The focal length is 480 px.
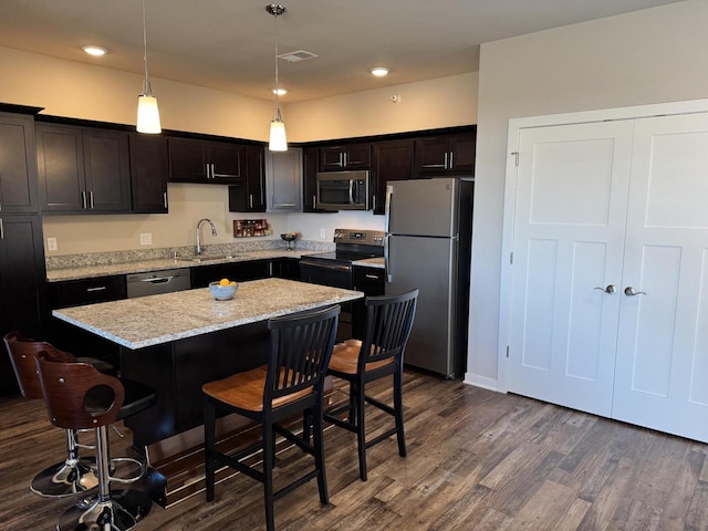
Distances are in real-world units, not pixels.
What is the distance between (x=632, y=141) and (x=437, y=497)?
8.40 ft

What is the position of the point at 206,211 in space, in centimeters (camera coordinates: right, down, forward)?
(-167, -61, 543)

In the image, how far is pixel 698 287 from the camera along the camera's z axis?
119 inches

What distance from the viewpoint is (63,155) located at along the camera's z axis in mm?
4020

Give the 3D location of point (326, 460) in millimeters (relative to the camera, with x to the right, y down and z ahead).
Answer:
(-160, 1154, 2828)

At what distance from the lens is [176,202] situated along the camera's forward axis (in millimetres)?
5137

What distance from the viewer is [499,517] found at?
2.34m

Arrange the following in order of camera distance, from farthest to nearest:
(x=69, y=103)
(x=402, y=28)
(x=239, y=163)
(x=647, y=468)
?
1. (x=239, y=163)
2. (x=69, y=103)
3. (x=402, y=28)
4. (x=647, y=468)

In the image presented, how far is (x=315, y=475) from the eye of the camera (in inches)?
92.3

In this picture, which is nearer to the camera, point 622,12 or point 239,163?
point 622,12

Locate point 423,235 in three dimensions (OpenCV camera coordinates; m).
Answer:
(0.60, -0.27, 4.19)

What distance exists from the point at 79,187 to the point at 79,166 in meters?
0.18

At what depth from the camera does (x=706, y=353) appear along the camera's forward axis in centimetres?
303

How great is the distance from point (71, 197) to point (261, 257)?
6.34 ft

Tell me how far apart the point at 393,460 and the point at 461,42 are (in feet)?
10.1

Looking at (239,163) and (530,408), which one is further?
(239,163)

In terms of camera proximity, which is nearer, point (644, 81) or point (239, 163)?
point (644, 81)

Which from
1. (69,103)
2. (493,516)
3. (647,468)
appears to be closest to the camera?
(493,516)

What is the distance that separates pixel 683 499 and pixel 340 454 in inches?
72.7

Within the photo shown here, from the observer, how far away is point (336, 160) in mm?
5391

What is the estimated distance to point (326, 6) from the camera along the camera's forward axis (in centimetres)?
304

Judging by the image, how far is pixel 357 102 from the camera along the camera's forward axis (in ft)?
18.1

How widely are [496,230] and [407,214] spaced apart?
0.82 metres
